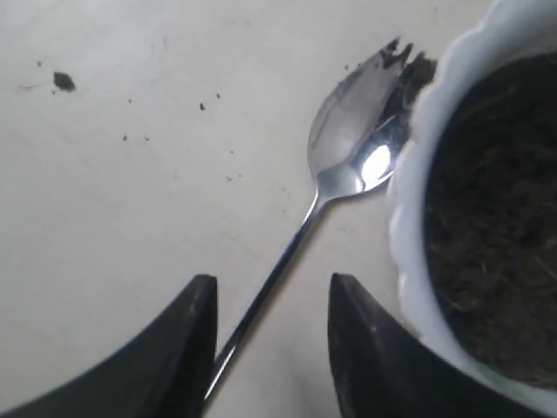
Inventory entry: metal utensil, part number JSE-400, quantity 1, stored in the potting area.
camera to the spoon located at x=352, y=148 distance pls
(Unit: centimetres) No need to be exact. 17 cm
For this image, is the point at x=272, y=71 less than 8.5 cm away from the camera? no
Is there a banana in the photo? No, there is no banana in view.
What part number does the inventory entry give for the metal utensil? The part number given is JSE-400.
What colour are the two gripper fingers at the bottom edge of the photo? Black
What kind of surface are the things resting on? A pale, flat surface with dark specks
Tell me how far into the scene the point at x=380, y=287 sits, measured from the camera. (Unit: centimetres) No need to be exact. 17 cm
